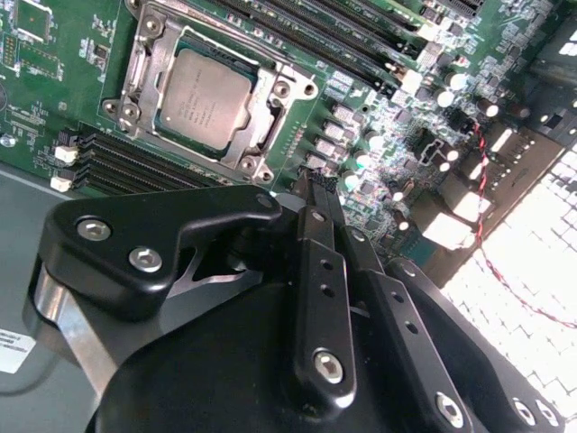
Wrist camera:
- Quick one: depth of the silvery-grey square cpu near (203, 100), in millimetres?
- It's 184 mm away.
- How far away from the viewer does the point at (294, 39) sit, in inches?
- 6.9 in or so.
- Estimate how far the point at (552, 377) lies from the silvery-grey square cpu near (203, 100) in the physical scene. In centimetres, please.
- Roughly 19.4 cm in a straight line.
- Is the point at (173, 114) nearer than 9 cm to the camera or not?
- no
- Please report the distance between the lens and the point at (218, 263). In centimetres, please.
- It's 10.6 cm away.
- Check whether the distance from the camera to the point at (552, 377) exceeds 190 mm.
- no
